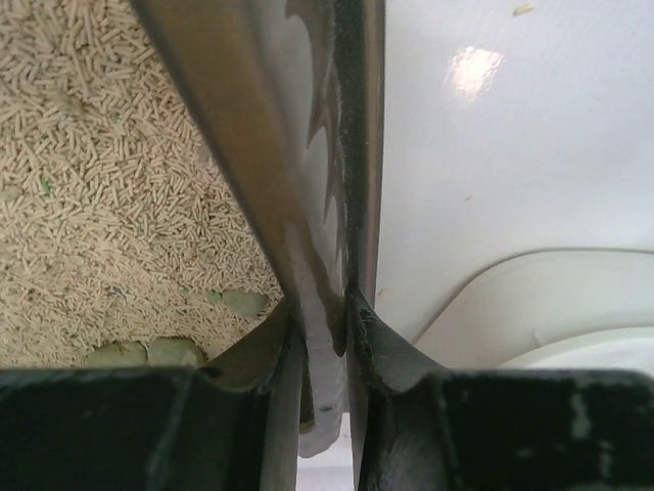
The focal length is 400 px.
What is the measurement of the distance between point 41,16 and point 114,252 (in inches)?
3.64

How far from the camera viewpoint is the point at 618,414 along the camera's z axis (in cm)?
3.1

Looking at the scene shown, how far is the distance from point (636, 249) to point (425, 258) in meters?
0.138

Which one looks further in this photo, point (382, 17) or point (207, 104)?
point (382, 17)

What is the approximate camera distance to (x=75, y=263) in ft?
0.585

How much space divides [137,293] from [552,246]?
23.8 centimetres

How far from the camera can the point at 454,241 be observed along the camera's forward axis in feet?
0.762

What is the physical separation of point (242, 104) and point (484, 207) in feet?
0.561

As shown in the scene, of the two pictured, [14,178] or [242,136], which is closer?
[242,136]

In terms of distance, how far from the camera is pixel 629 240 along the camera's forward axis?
0.245 meters

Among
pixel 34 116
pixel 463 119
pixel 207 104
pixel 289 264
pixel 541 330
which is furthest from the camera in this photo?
pixel 541 330

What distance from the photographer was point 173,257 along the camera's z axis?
186mm

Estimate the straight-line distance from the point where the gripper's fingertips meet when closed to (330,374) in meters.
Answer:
0.032

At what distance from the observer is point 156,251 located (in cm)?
18.2

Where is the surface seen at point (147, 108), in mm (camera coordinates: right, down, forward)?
(-65, -49, 142)

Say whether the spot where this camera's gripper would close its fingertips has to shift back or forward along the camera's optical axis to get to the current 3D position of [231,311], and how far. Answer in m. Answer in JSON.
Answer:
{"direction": "forward", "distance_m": 0.069}

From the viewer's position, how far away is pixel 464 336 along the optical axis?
0.226m

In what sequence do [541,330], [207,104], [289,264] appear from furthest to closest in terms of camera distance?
[541,330] > [289,264] > [207,104]

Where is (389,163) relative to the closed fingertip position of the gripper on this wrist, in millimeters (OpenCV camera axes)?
(30, -57, 37)

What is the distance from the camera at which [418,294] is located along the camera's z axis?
26.9cm

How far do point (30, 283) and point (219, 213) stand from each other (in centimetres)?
9.7

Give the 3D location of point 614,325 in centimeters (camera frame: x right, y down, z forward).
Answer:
(13.0, 3.6, 17.9)

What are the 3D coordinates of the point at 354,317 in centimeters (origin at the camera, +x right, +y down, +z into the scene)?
(0.7, 2.0, 11.1)

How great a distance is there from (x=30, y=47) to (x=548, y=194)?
23.1 cm

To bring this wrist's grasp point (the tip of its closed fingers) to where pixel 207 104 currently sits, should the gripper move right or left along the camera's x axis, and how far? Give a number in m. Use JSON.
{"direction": "left", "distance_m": 0.020}

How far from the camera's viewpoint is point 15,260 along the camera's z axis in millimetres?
172

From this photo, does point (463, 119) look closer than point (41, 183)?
No
